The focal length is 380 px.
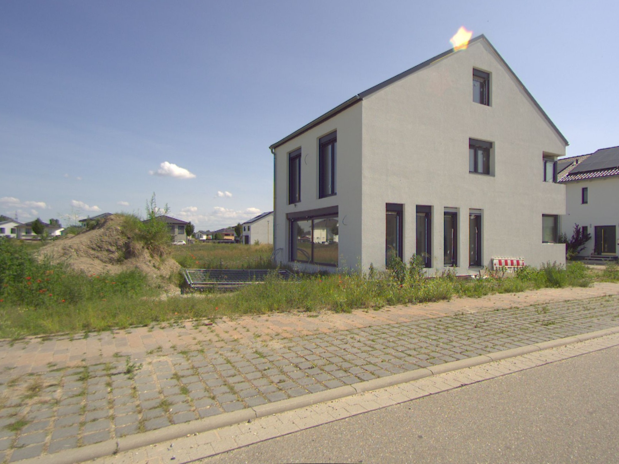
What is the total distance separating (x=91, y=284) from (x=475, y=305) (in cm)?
846

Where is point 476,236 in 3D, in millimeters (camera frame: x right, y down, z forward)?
(6987, 158, 15656)

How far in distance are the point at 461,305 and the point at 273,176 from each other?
13633mm

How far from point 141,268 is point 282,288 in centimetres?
503

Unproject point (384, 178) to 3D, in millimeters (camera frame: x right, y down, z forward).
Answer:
(2620, -1803, 13227)

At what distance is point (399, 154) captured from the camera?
44.5 feet

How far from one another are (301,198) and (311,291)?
926cm

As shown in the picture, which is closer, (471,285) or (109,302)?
(109,302)

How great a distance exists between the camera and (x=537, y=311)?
7010 millimetres

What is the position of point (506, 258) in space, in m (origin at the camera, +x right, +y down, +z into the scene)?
(8.51, 1.11, 16.11)

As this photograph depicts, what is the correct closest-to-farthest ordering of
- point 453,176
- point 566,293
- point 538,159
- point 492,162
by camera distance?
point 566,293
point 453,176
point 492,162
point 538,159

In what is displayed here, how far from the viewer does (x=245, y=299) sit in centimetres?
777

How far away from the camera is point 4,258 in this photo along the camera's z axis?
774cm

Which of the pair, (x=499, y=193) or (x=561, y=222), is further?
(x=561, y=222)

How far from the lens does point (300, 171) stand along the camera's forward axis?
55.3ft

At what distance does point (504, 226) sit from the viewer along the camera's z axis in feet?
53.1

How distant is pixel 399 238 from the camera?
45.0 ft

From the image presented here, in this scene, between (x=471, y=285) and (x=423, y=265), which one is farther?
(x=423, y=265)

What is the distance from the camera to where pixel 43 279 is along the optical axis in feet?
27.0

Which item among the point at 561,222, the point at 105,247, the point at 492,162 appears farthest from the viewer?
the point at 561,222

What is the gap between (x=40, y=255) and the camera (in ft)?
29.3

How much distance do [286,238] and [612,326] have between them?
45.9ft

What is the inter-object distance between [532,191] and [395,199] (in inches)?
317
